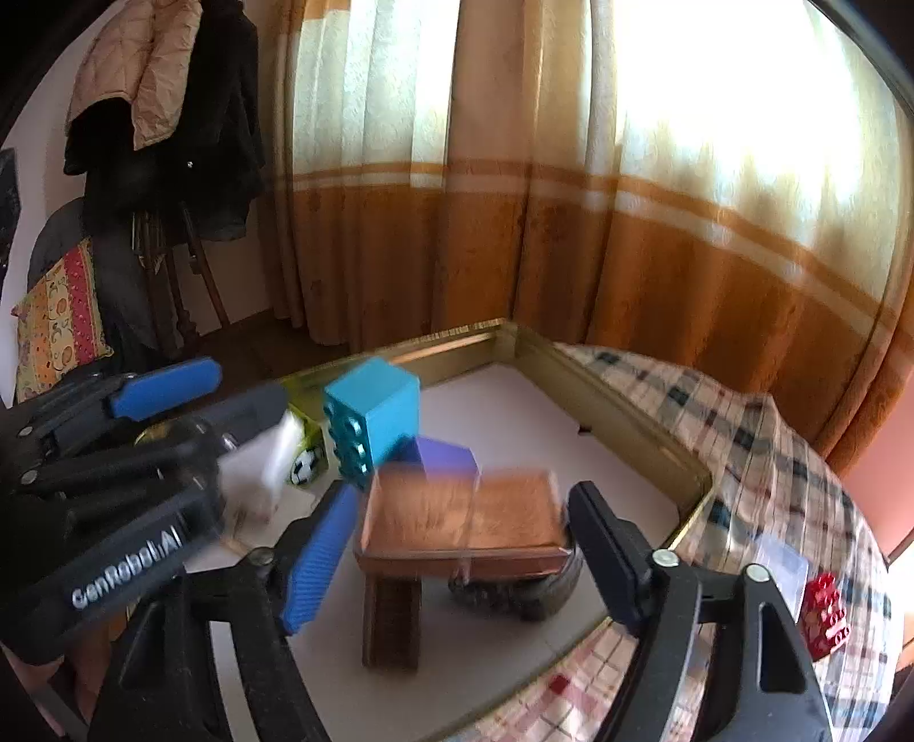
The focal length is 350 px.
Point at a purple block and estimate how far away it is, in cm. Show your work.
Location: (439, 457)
Edge pixels: (398, 447), (477, 467)
Apparent size = sqrt((477 - 398)^2 + (467 - 447)^2) = 81 px
Actual size: about 4.4 cm
Depth = focal length * actual size / apparent size = 350 * 4.4 / 81 = 19.0 cm
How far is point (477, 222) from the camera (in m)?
0.595
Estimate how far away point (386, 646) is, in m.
0.111
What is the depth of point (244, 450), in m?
0.123
